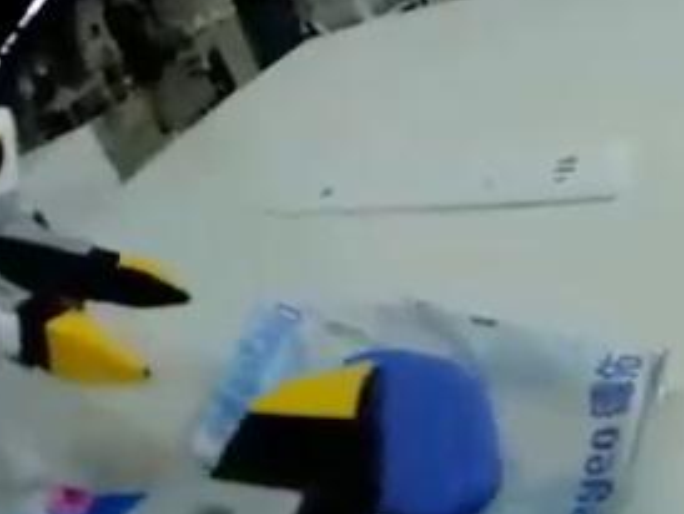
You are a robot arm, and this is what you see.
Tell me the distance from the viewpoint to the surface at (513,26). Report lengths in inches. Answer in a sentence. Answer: In this image, the depth of the surface at (513,26) is roughly 23.0 inches.
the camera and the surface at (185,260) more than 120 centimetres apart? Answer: no
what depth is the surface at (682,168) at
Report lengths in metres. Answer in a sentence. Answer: Relative to the camera, the surface at (682,168) sits at a depth of 0.251 metres.
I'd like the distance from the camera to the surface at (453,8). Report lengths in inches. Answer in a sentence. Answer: The z-distance from the camera to the surface at (453,8) is 31.3 inches.
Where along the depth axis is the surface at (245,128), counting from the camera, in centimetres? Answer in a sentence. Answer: From the lens, the surface at (245,128) is about 71.7 centimetres away.
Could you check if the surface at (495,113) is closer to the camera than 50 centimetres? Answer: yes
